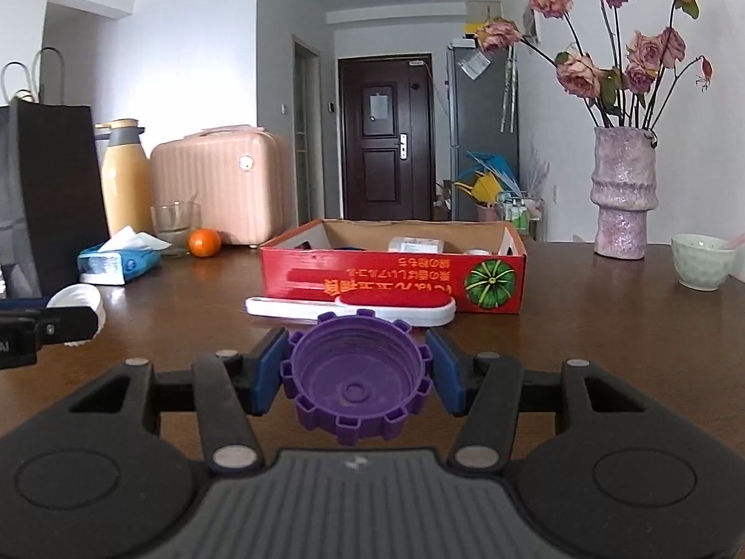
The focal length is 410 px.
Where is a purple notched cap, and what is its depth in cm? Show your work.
Pixel: (357, 379)
Opposite edges: (290, 355), (425, 402)
Size in the image = sqrt((425 - 290)^2 + (402 - 355)^2) = 143 px
Physical size ≈ 4.3 cm
Distance = focal length * physical size / size in the image = 410 * 4.3 / 143 = 12.3 cm
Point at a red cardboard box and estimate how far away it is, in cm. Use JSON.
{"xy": [395, 279], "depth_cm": 47.1}
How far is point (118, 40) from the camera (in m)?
3.055
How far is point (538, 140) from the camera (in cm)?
232.8
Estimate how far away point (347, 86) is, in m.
4.892
